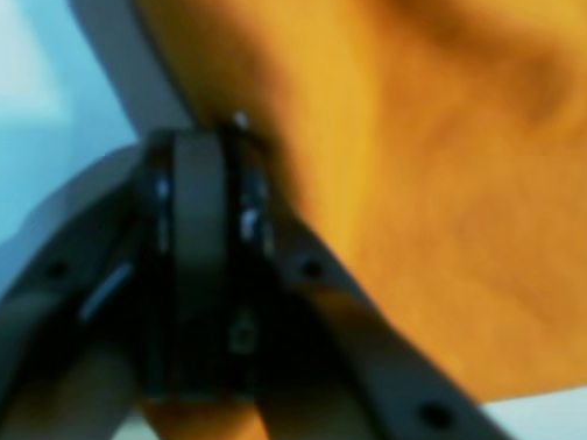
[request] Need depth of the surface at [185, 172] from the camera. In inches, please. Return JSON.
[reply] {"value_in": 4}
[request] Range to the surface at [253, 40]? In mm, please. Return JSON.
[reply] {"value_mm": 107}
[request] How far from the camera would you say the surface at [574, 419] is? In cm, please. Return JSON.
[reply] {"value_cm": 20}
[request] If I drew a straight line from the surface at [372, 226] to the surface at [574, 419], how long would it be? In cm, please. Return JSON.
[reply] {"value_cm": 10}
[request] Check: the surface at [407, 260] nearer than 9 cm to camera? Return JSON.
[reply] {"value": false}
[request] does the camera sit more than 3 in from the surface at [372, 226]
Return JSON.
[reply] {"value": true}
